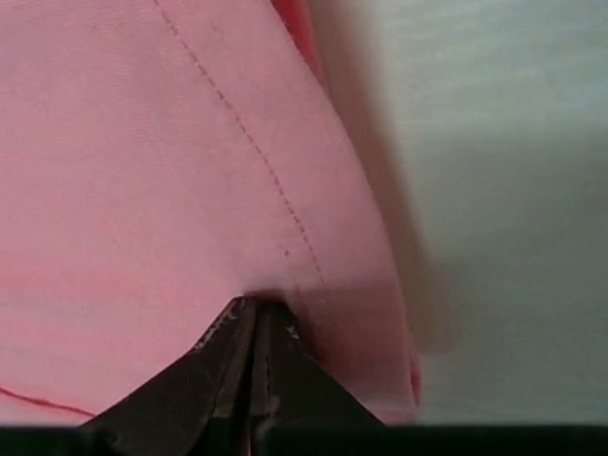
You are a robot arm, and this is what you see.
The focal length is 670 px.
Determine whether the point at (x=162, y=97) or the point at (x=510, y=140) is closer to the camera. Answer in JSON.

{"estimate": "point at (x=510, y=140)"}

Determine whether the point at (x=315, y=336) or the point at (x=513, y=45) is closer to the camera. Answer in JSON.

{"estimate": "point at (x=513, y=45)"}

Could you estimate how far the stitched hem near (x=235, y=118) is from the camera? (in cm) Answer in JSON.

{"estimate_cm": 12.2}

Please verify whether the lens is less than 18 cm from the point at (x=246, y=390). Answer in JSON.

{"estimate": true}

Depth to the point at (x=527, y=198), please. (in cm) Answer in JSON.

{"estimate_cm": 11.1}

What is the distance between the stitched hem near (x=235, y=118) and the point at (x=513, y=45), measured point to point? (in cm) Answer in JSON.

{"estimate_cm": 4.9}

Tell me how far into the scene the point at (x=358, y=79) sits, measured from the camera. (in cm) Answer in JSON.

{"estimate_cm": 11.2}

